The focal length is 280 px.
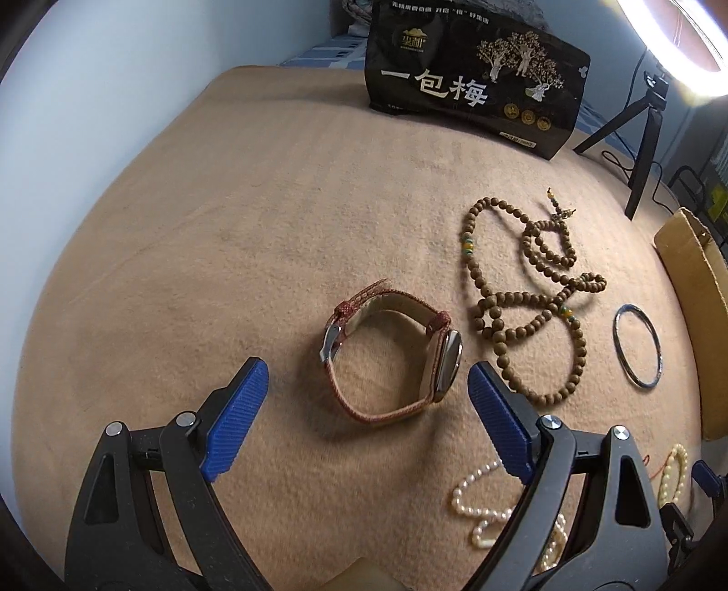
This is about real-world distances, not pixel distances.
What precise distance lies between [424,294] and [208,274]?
0.120m

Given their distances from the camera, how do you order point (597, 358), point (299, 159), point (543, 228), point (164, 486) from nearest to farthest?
1. point (164, 486)
2. point (597, 358)
3. point (543, 228)
4. point (299, 159)

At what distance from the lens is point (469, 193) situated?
192 mm

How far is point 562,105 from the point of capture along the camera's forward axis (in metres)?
0.192

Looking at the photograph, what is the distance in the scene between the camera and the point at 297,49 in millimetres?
504

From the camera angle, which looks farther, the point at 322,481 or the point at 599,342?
the point at 599,342

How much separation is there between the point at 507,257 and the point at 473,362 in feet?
0.247

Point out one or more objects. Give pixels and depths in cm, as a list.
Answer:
- brown-strapped watch (391, 357): 12.5 cm
- black snack bag (472, 87): 21.5 cm

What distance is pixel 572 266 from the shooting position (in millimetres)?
161

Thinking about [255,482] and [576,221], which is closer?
[255,482]

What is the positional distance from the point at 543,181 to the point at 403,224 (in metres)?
0.169

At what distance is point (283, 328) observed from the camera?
0.129 meters

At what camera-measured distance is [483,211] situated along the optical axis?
0.596 feet

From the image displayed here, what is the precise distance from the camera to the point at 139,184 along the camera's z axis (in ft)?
0.602

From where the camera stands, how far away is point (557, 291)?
0.493 feet

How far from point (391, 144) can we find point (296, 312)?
0.557 ft

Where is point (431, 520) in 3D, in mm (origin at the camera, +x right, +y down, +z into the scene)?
(28, 100, 86)

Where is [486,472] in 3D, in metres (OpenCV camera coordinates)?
(0.055, 0.083, 0.097)
